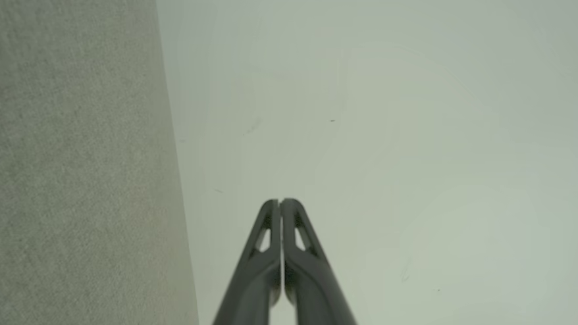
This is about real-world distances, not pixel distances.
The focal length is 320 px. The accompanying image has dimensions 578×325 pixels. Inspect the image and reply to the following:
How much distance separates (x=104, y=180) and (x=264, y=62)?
13.67 inches

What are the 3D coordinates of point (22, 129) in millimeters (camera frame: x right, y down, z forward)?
(-122, -15, 139)

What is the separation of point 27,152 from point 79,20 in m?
0.085

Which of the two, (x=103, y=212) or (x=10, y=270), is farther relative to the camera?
(x=103, y=212)

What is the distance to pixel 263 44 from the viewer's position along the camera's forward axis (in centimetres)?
49.5

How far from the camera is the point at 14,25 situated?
0.432 ft

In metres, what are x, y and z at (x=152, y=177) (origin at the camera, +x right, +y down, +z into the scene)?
(-0.131, 0.015, 0.303)

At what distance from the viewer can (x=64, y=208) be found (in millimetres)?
173

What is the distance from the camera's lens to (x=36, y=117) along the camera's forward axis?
0.485 feet

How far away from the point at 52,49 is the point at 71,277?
5.10 inches

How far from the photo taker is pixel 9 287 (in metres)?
0.137

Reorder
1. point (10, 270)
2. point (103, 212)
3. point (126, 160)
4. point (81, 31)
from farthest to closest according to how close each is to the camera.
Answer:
point (126, 160)
point (103, 212)
point (81, 31)
point (10, 270)

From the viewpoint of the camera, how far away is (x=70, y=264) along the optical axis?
18.1 centimetres

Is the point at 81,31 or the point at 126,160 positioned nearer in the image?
the point at 81,31

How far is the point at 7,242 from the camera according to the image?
0.441 feet

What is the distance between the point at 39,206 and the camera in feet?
0.502

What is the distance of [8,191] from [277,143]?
43.3 centimetres

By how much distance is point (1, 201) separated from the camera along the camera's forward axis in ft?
0.428

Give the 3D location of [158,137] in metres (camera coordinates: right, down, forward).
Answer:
(-0.131, -0.025, 0.318)

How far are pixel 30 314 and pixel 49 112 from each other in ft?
0.335

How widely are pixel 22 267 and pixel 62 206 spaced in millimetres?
37

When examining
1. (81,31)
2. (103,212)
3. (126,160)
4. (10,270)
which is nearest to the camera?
(10,270)
